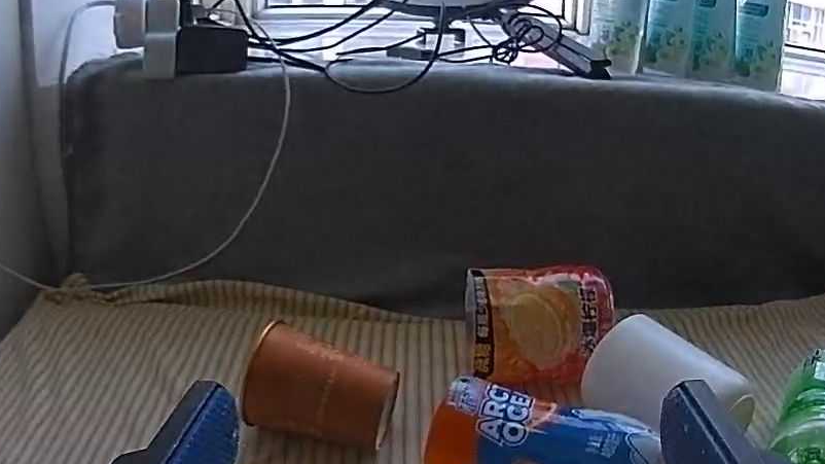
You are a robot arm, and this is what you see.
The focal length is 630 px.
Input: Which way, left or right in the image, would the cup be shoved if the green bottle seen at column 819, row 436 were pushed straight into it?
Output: Left.
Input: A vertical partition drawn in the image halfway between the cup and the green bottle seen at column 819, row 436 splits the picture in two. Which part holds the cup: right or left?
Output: Left.
